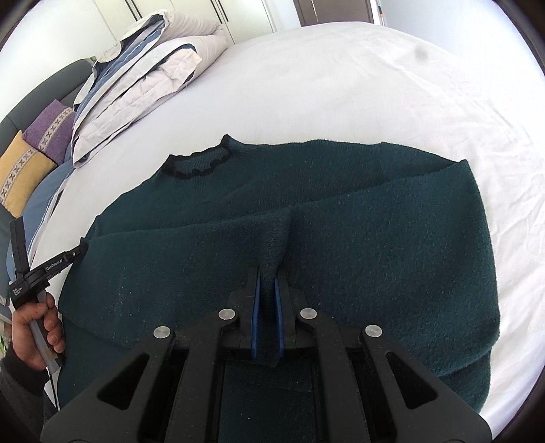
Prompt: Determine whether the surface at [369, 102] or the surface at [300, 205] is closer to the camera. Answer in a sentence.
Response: Pretty sure it's the surface at [300, 205].

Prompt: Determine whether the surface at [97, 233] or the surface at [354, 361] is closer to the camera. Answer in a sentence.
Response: Pretty sure it's the surface at [354, 361].

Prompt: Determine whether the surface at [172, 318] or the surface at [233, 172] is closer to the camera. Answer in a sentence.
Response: Pretty sure it's the surface at [172, 318].

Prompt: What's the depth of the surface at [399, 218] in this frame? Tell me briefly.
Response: 4.9 in, roughly.

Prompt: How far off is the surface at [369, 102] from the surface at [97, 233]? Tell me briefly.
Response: approx 15.8 in

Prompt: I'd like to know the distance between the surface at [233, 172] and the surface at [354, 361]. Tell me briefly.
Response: Close to 7.8 in.

